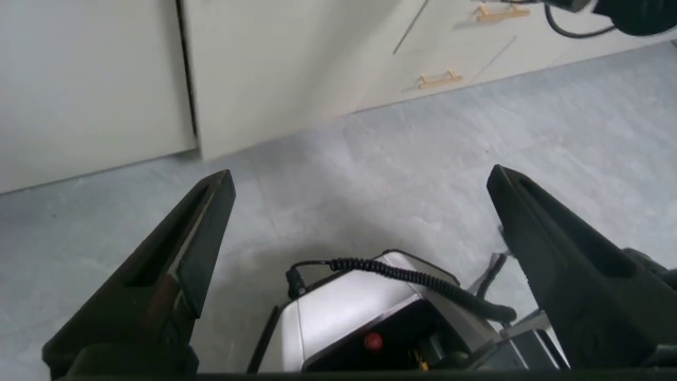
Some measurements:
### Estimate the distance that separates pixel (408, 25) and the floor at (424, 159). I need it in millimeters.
I'd say 465 millimeters.

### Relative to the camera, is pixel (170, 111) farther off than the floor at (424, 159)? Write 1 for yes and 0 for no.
0

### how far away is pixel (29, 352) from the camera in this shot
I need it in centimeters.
Somewhere near 58.6 centimeters.

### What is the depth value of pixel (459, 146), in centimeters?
It's roughly 108.8 centimeters from the lens.

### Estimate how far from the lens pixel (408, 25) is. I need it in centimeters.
Pixel (408, 25) sits about 62.8 centimeters away.

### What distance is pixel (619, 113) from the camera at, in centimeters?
Approximately 147.2 centimeters.

